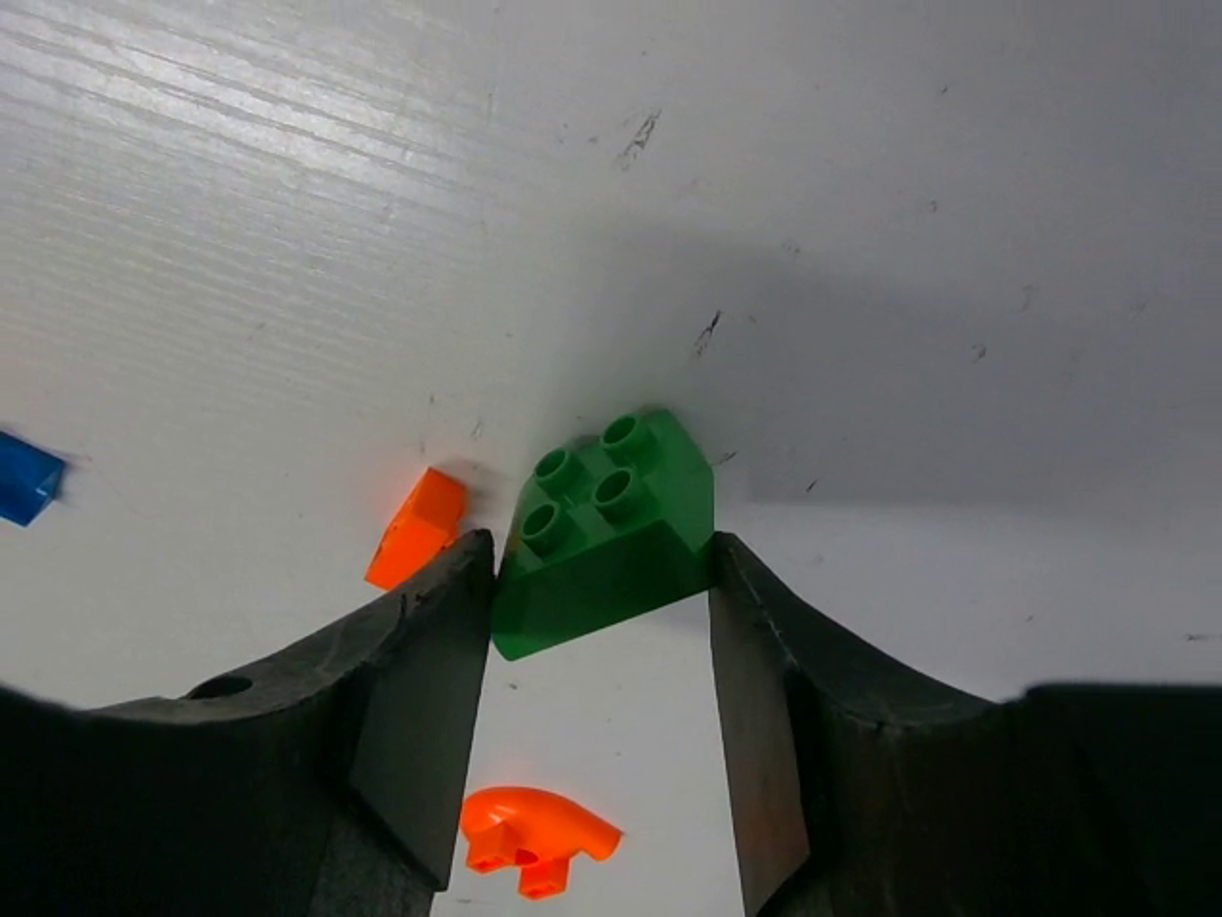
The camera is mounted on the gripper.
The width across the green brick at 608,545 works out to 4.3 centimetres.
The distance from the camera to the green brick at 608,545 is 13.0 centimetres.
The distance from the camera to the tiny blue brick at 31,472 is 16.7 centimetres.
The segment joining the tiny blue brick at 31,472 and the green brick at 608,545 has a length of 13.6 centimetres.
